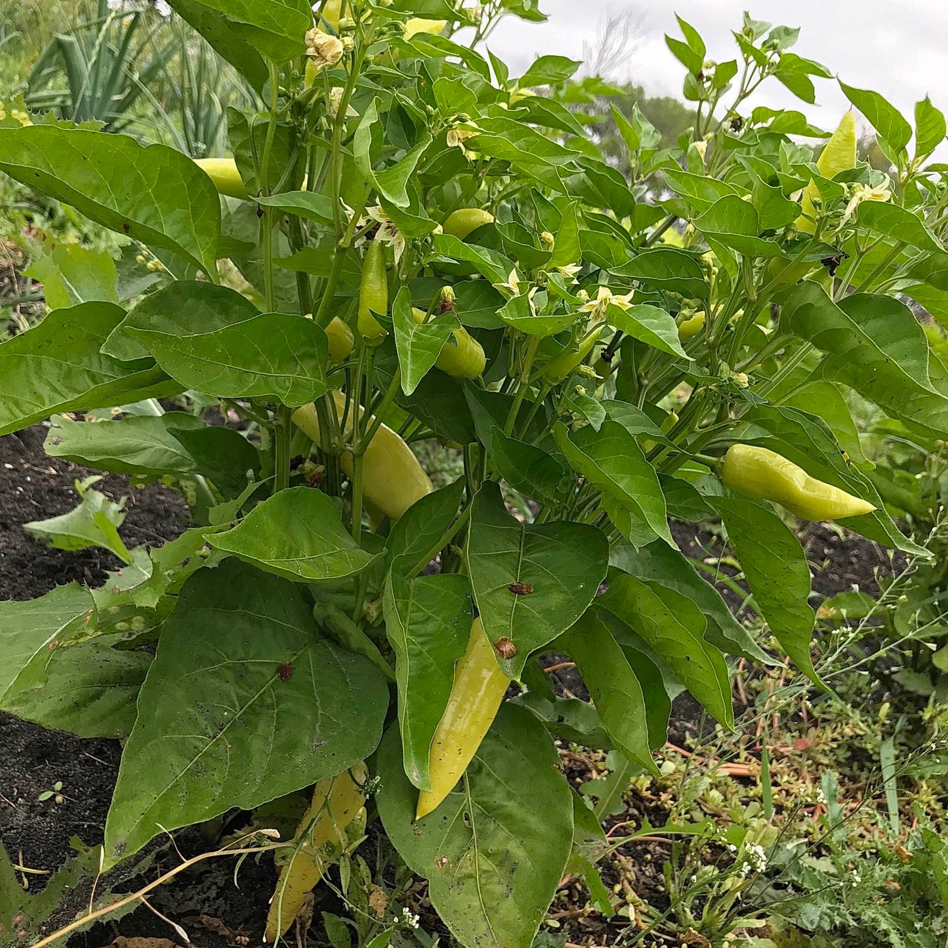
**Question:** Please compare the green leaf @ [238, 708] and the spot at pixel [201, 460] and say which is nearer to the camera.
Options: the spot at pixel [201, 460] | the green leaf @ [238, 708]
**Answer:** the green leaf @ [238, 708]

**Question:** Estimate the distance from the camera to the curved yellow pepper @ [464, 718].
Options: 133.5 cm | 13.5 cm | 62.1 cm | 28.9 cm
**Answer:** 62.1 cm

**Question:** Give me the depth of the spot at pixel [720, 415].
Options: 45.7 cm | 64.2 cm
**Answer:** 64.2 cm

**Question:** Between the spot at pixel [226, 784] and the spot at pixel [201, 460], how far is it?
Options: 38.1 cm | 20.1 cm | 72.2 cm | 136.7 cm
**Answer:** 20.1 cm

